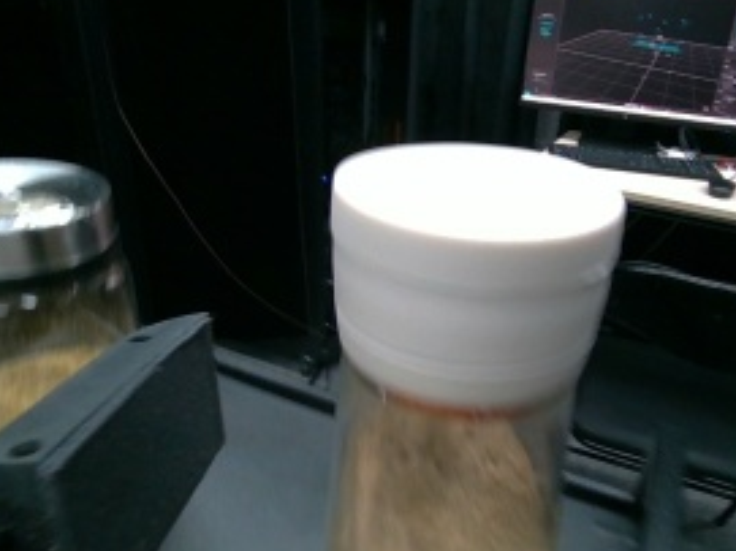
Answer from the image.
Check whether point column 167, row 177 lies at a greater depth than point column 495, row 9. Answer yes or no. no
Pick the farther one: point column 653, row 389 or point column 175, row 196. point column 175, row 196
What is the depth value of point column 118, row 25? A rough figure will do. about 4 ft
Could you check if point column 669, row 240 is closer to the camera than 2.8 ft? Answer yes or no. no
